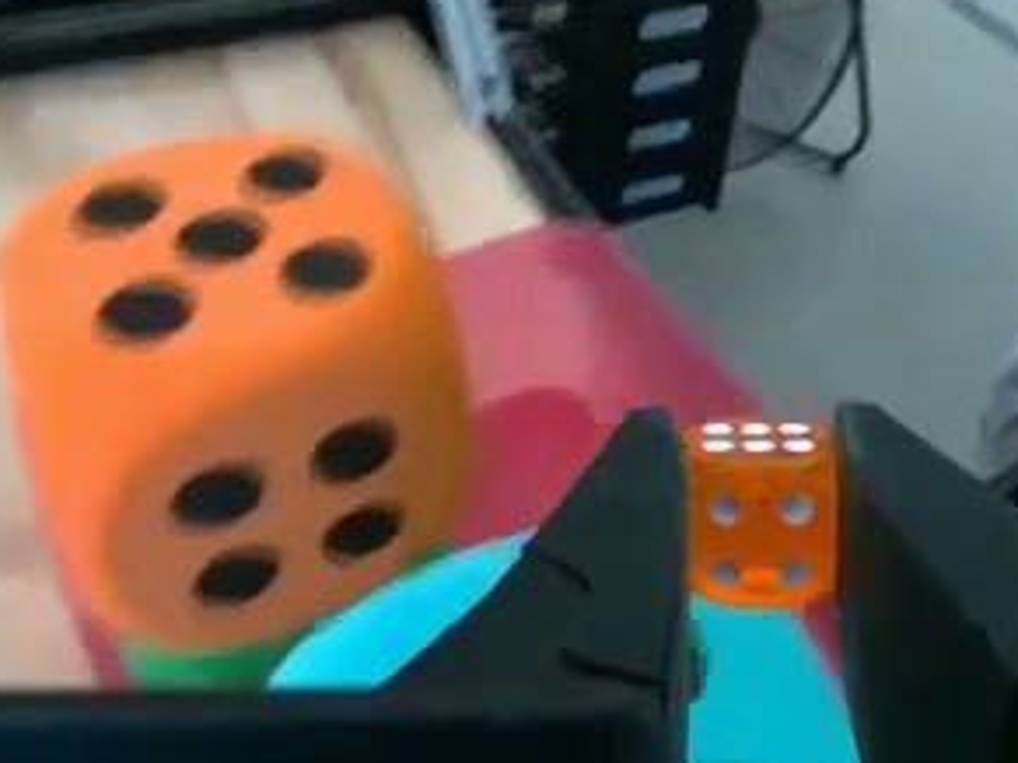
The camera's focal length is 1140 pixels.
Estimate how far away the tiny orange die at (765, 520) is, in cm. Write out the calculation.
Real span ≈ 1.6 cm
Endpoints: (763, 421), (767, 610)
Span in pixels = √((767 − 763)² + (610 − 421)²) = 189 px
Distance from the camera = focal length × real span ÷ span in pixels = 1140 × 1.6 ÷ 189 = 9.7 cm
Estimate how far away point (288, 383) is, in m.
0.200
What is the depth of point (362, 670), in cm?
15.6
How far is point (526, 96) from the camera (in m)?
0.703
